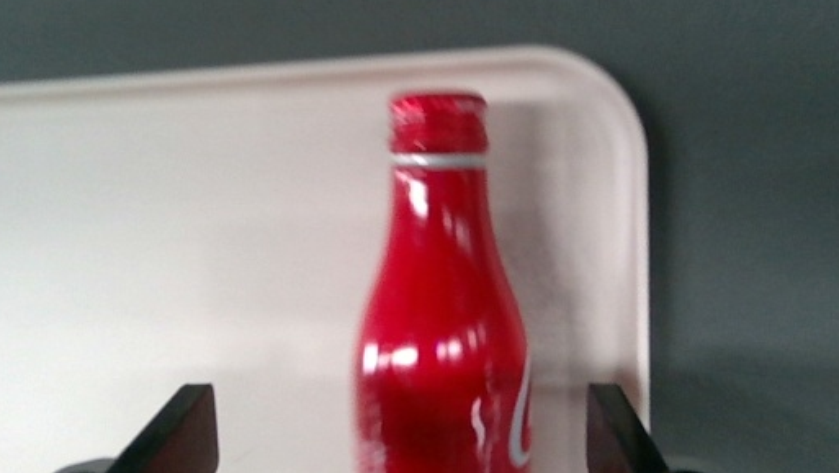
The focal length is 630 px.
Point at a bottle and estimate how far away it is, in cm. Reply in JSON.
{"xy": [444, 431], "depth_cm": 17.4}
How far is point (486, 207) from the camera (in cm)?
19.0
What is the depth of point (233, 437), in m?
0.232
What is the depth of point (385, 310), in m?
0.184
